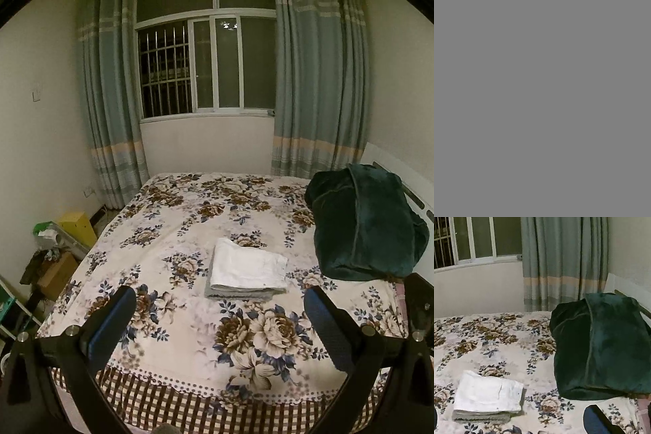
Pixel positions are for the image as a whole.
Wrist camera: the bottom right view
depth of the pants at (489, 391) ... 687 millimeters
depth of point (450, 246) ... 1602 millimeters
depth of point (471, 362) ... 980 millimeters
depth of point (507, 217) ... 1515 millimeters
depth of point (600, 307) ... 980 millimeters
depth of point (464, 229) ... 1535 millimeters
